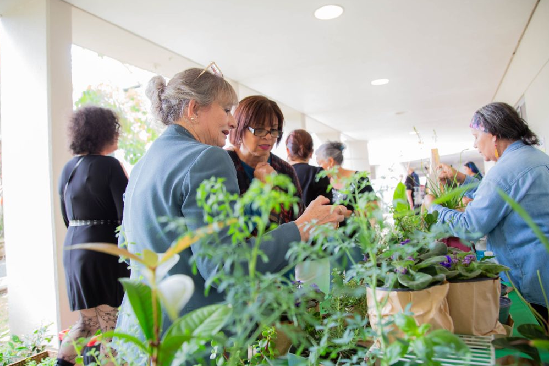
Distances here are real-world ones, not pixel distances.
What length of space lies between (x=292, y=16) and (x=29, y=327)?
3218 mm

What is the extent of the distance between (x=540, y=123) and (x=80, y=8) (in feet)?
13.5

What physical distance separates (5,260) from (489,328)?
10.7 ft

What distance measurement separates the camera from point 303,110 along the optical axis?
737 cm

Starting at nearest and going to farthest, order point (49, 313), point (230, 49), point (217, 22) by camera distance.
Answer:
point (49, 313) < point (217, 22) < point (230, 49)

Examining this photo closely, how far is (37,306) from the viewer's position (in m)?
2.72

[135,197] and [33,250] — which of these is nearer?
[135,197]

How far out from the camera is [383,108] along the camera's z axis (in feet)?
24.3

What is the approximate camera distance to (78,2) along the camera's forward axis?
291 centimetres

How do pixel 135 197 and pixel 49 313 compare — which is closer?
pixel 135 197

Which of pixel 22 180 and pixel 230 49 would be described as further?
pixel 230 49

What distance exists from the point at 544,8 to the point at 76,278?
4.06 meters

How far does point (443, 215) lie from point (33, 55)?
9.69ft

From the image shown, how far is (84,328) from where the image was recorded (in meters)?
2.14

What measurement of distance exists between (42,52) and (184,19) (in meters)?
1.15

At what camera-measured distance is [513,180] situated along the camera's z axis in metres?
1.63

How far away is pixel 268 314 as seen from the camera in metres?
0.59

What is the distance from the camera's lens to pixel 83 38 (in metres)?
3.45

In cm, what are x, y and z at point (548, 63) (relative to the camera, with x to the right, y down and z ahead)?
(225, -99, 308)

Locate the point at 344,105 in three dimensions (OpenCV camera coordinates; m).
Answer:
(1.31, -1.45, 7.07)

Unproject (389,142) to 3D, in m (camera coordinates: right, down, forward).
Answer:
(3.78, -1.34, 12.35)

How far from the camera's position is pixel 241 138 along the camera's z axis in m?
1.97

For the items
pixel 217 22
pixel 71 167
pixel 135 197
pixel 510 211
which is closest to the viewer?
pixel 135 197
